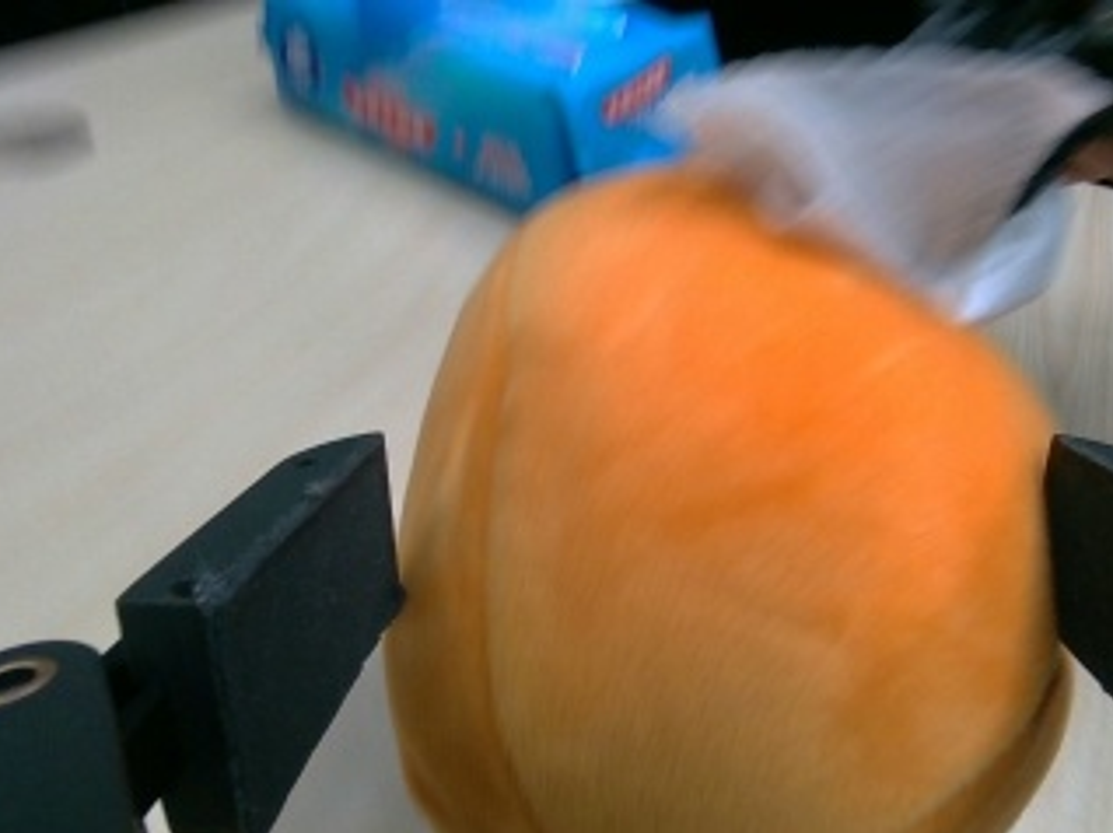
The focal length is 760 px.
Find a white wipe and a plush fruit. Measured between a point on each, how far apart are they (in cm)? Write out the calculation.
White wipe: at (883, 148), depth ≈ 11.0 cm
Plush fruit: at (722, 635), depth ≈ 8.0 cm
Difference in the image plane ≈ 6.7 cm
Depth difference = 11.0 − 8.0 = 3.0 cm
Straight-line distance = √(difference in the image plane² + depth difference²) = √(6.7² + 3.0²) = 7.3 cm
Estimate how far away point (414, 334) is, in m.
0.261
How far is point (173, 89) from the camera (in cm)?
38.9
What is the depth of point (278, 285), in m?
0.276
